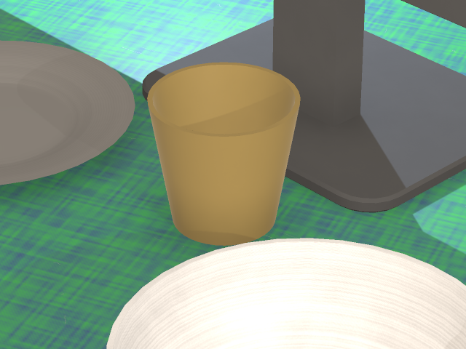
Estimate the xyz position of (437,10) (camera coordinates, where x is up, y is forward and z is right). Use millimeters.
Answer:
(98, 1087, 122)

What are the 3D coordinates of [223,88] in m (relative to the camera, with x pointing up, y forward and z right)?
(0.051, 1.082, -0.006)

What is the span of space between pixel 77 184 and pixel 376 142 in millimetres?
188

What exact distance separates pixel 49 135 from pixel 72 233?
109 mm

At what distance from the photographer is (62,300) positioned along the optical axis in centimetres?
101.1

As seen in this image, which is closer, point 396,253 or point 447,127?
point 396,253

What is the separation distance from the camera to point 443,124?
1158mm

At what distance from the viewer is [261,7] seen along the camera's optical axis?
1.323m

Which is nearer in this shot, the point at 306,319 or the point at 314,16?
the point at 306,319

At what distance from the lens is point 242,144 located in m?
1.010

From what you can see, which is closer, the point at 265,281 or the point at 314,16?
the point at 265,281

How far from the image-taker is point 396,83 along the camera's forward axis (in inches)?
47.43

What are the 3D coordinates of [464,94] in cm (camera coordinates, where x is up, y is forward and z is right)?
(5.2, 119.1, 15.1)

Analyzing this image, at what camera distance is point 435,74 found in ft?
3.987

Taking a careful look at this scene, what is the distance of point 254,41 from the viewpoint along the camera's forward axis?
4.119 feet

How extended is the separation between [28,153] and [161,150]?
13.2 centimetres

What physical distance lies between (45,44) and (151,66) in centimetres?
7.3

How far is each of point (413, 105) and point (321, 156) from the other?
0.294ft

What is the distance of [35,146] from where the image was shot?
114.6 cm

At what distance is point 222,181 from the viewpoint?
3.365ft

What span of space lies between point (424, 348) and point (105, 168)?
0.955 ft
